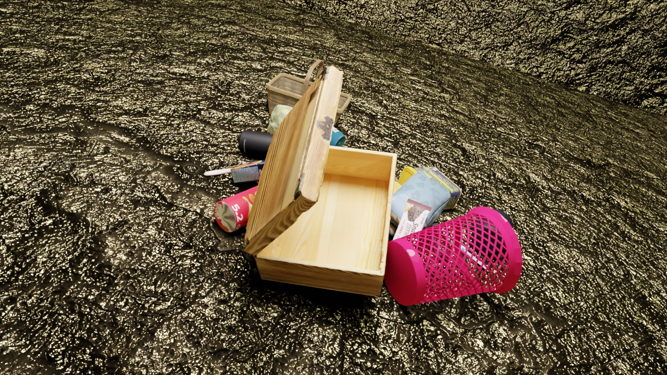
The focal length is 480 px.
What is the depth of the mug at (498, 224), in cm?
115.9
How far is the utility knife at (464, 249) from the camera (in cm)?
114.0
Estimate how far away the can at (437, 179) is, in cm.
128.0
